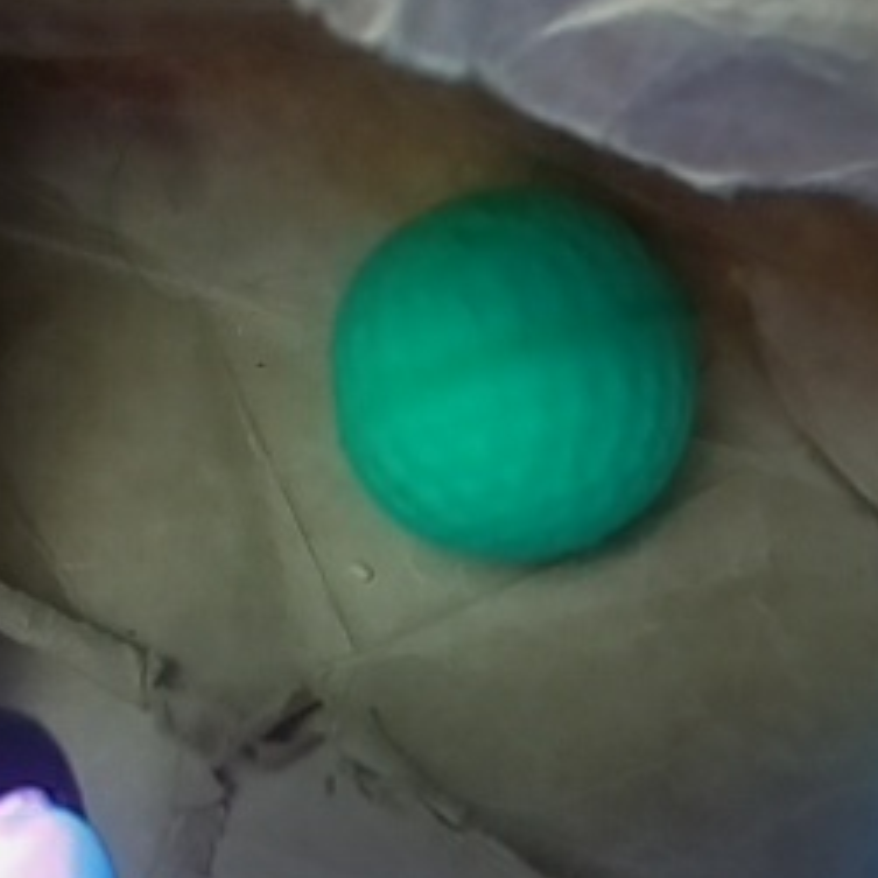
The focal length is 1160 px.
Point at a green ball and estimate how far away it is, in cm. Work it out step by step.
Position in the image: (515, 379)
Endpoints: (514, 190), (514, 564)
Size in pixels = 564 - 190 = 374 px
True size ≈ 4.0 cm
Depth = focal length · true size / size in pixels = 1160 · 4.0 / 374 = 12.4 cm
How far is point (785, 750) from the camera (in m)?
0.127
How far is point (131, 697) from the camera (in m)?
0.126
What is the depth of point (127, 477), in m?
0.134
